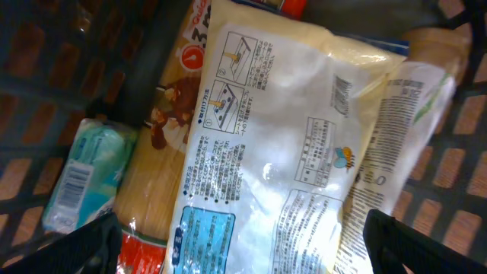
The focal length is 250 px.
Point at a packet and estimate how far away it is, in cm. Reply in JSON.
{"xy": [293, 78], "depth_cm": 15.6}
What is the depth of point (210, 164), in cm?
14.9
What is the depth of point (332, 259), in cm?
16.2
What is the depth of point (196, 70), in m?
0.172
